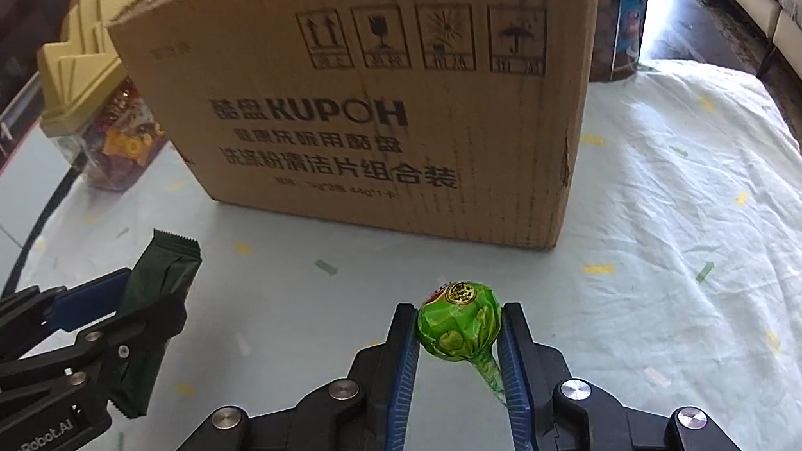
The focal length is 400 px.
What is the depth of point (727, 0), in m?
1.290
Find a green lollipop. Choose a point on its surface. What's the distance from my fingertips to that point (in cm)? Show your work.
Where the fingertips would meet: at (460, 317), depth ≈ 12.9 cm
Green lollipop: at (459, 321), depth ≈ 9.7 cm
Forward = object depth − fingertip depth = 9.7 − 12.9 = -3.2 cm
Right of the fingertips ≈ -0.1 cm
Down from the fingertips ≈ -0.8 cm
Distance = √(forward² + right² + down²) = √((-3.2)² + (-0.1)² + (-0.8)²) = 3.3 cm
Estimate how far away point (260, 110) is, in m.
0.154
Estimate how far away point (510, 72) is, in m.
0.116
